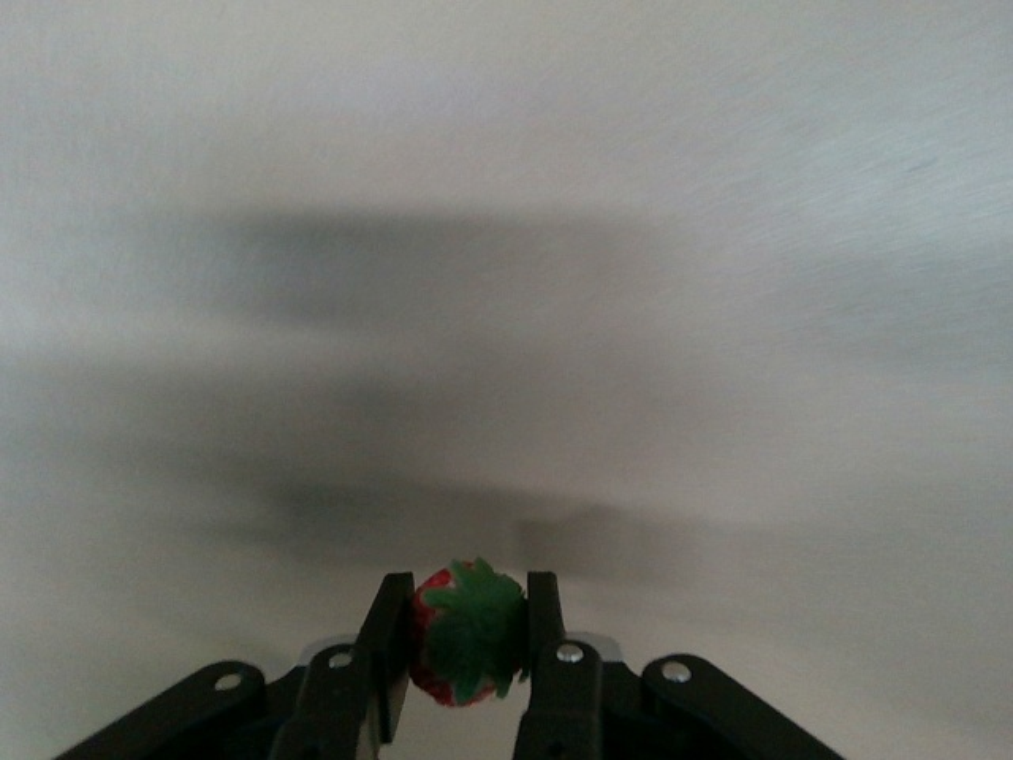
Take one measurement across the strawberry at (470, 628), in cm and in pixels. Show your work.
Physical span ≈ 3.2 cm
Endpoints: (470, 561), (470, 705)
Span in the image = 705 − 561 = 144 px
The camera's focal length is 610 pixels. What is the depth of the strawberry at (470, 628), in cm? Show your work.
Depth = focal length × physical span ÷ span in the image = 610 × 3.2 ÷ 144 = 13.6 cm
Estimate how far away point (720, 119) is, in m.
0.16
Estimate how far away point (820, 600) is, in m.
0.18
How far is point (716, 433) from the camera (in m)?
0.18
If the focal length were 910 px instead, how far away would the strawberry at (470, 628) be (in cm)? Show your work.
Depth = focal length × physical span ÷ span in the image = 910 × 3.2 ÷ 144 = 20.2 cm
